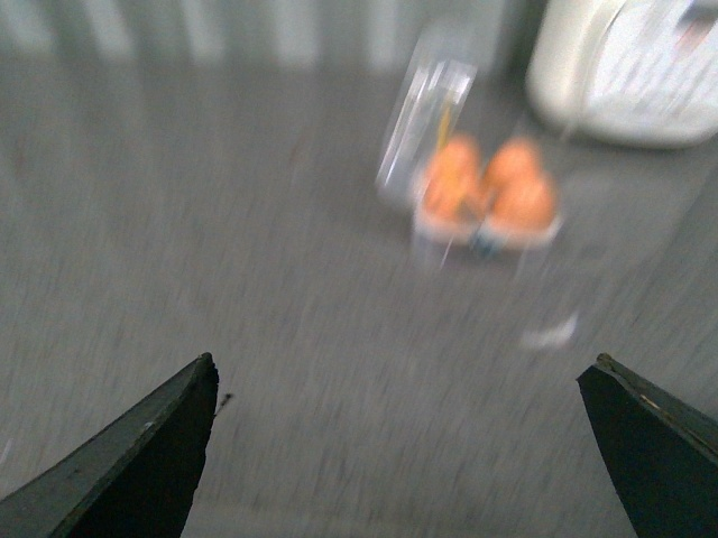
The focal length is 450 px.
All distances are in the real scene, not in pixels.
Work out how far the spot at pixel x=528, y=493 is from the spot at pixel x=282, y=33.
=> Close to 27.2 inches.
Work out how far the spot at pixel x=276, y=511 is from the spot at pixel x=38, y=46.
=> Close to 33.0 inches.
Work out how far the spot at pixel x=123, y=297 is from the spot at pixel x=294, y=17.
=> Close to 21.7 inches.
